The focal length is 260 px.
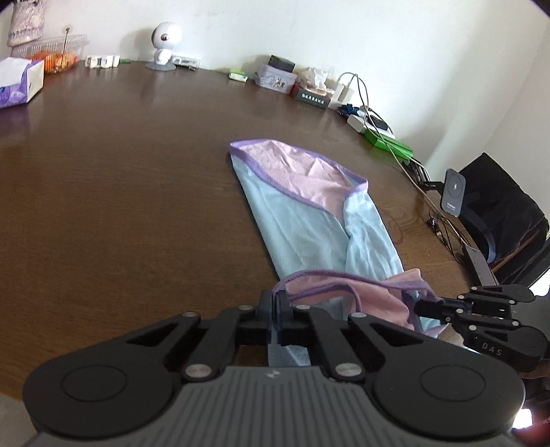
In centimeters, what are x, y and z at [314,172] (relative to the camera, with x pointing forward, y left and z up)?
(37.4, -5.8, 9.0)

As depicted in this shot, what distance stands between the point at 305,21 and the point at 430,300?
769mm

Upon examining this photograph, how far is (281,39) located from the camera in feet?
1.968

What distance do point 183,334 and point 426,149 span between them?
1239mm

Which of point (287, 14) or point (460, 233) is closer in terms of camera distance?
point (460, 233)

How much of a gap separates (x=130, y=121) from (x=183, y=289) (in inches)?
10.86

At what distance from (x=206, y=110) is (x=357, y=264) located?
352 millimetres

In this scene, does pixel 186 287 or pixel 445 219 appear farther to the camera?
pixel 445 219

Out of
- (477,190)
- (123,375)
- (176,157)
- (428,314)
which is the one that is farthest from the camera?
(477,190)

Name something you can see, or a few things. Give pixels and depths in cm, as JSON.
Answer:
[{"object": "table", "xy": [119, 206], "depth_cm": 20.3}]

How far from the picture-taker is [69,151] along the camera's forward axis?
0.726 feet

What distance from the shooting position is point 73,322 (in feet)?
0.410

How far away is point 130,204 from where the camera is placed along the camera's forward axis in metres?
0.210

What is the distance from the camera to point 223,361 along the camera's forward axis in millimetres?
63

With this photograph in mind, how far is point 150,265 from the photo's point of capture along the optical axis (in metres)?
0.180

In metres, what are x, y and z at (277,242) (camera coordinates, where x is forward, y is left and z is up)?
(0.244, -0.002, -0.010)

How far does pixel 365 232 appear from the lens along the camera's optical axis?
311mm

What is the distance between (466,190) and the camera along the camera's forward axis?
0.795 meters
